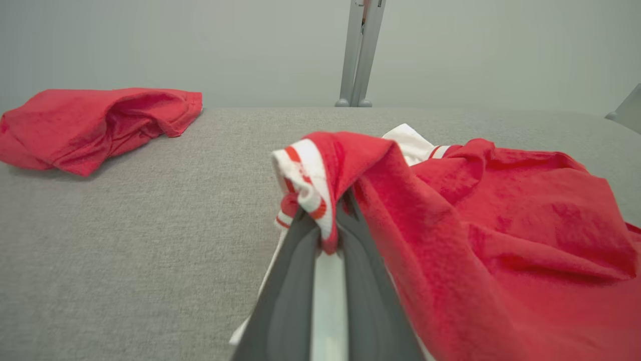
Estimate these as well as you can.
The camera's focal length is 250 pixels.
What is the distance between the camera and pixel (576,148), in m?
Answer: Approximately 0.340 metres
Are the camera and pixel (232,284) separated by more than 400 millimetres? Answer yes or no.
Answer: No
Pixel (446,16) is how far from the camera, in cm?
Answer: Approximately 56.8 centimetres
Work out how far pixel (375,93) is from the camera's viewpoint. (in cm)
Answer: Approximately 68.6 centimetres
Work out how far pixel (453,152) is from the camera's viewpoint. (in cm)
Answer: Approximately 23.4 centimetres
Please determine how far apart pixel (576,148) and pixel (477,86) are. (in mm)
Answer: Approximately 429 millimetres
